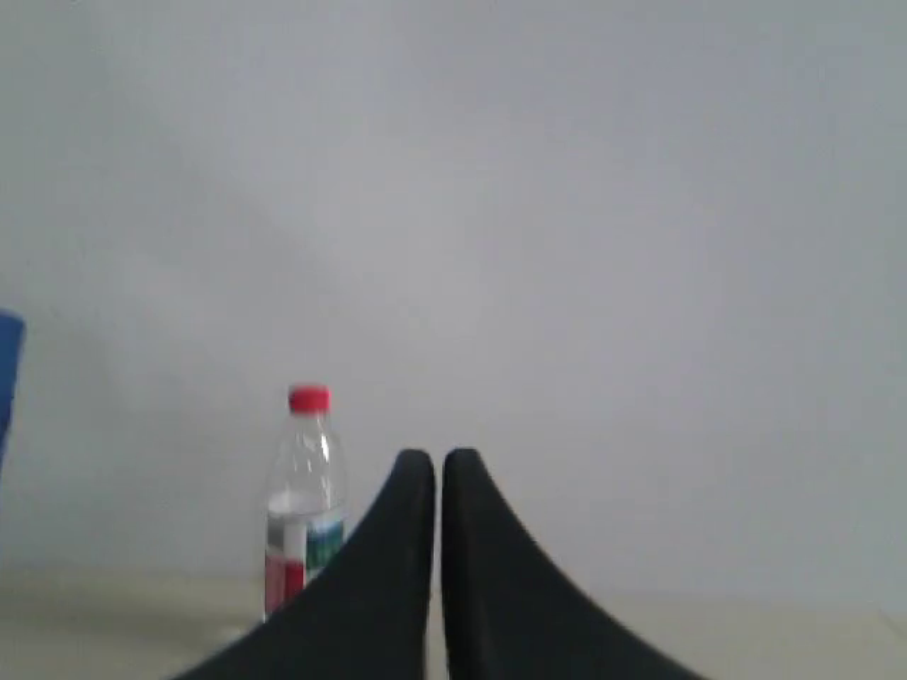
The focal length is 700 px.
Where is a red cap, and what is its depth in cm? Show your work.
Location: (309, 400)
Endpoints: (289, 400), (329, 400)
Size in pixels = 329 − 289 = 40 px
True size ≈ 3.2 cm
Depth = focal length × true size / size in pixels = 700 × 3.2 / 40 = 56.0 cm
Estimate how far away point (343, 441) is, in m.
0.70
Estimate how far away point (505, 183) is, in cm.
65.5
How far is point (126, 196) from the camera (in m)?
0.69
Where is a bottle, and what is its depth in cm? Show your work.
Location: (306, 480)
Endpoints: (266, 500), (343, 502)
Size in pixels = √((343 − 266)² + (502 − 500)²) = 77 px
True size ≈ 6.3 cm
Depth = focal length × true size / size in pixels = 700 × 6.3 / 77 = 57.3 cm
